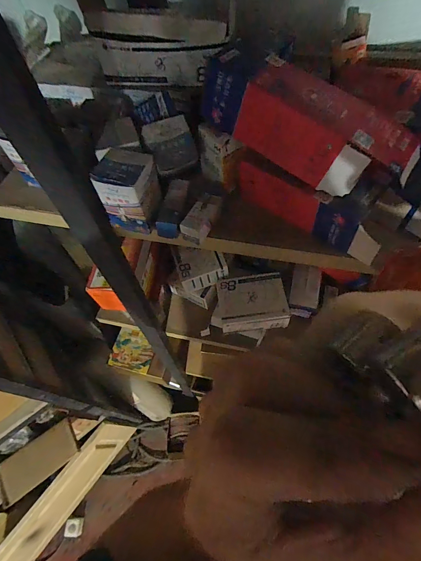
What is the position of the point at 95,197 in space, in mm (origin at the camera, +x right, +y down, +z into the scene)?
(-118, -85, 312)

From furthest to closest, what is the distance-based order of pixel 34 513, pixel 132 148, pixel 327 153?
pixel 34 513, pixel 132 148, pixel 327 153

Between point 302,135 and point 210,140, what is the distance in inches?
3.85

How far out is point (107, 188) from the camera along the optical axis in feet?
0.953

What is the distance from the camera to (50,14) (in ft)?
1.493

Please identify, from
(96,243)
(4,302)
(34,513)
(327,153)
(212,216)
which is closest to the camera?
(327,153)

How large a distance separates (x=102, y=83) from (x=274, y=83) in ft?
0.736

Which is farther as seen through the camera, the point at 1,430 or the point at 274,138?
the point at 1,430

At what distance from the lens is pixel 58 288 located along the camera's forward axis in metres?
0.885

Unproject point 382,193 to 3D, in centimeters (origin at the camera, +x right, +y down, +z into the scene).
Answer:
(16.6, -8.4, 29.5)

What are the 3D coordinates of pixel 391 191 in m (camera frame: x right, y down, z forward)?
(0.173, -0.086, 0.293)

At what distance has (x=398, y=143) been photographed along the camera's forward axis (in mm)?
264

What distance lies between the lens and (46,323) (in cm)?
87.6

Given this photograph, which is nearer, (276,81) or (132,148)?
(276,81)

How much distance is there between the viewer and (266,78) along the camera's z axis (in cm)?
26.7

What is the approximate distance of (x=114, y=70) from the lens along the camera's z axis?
0.352 meters

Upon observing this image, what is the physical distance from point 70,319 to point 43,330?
8.0 centimetres

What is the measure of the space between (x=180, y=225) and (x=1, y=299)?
2.091 ft

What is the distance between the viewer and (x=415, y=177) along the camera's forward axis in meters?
0.292

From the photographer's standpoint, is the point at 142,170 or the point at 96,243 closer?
the point at 142,170

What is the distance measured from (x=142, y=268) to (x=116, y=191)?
29.3cm

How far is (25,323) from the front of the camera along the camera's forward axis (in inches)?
32.24

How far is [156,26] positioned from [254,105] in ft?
0.449
